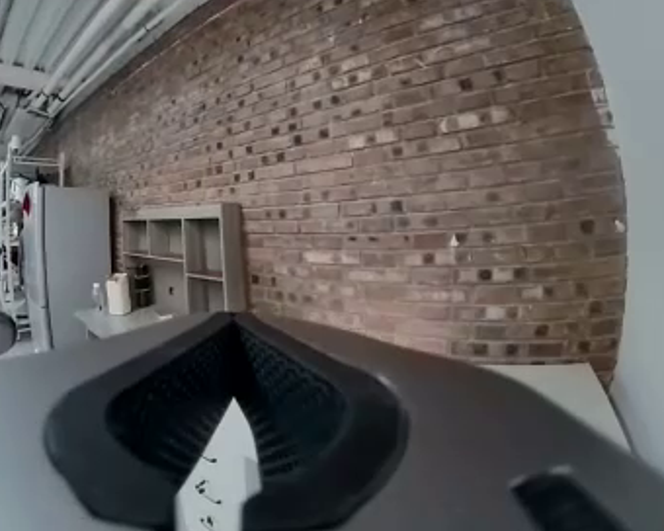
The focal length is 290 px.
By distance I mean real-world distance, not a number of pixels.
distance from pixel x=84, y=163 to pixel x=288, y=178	86.8 inches
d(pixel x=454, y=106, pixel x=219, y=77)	41.9 inches
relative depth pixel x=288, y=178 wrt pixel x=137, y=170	-16.7 inches
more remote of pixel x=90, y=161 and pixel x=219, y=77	Pixel x=90, y=161
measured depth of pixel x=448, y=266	38.5 inches
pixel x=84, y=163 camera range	75.4 inches
